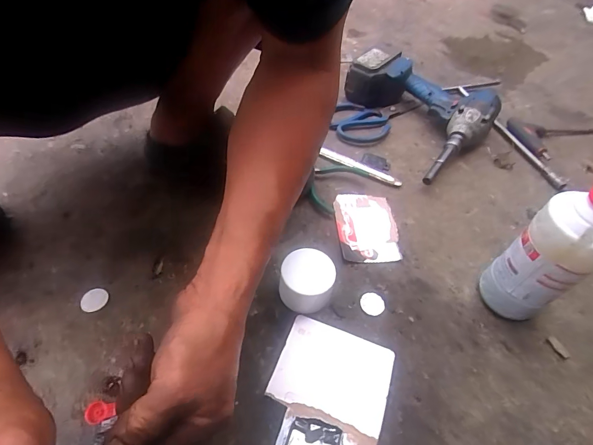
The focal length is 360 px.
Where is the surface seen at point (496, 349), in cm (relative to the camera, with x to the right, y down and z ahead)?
(21.1, 13.4, 38.0)

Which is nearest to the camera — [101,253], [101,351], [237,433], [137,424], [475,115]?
[137,424]

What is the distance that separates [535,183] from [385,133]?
0.821ft

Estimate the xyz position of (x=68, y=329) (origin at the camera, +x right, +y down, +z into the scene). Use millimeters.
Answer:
(-231, 108, 365)

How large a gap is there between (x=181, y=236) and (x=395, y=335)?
0.278 meters

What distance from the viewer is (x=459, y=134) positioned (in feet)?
1.837

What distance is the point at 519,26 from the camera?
106.8 cm

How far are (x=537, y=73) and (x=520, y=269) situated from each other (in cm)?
74.4

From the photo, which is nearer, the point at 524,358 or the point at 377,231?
the point at 524,358

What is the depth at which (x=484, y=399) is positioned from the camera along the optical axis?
13.71 inches

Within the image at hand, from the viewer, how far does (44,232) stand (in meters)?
0.439

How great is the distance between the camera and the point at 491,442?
325 millimetres

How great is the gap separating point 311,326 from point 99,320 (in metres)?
0.222

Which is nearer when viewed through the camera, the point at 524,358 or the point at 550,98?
the point at 524,358

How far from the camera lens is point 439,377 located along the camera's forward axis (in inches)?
14.23

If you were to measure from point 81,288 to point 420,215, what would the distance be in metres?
0.430

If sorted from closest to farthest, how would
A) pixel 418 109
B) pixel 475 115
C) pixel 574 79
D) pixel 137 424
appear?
pixel 137 424 < pixel 475 115 < pixel 418 109 < pixel 574 79

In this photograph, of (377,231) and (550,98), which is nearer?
(377,231)

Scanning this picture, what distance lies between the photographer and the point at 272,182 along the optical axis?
268mm

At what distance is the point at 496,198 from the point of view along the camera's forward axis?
0.536 meters

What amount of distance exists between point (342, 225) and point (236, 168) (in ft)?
0.723

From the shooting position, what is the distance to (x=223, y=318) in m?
0.234

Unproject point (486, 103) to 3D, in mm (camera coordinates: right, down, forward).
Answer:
(307, -193, 583)
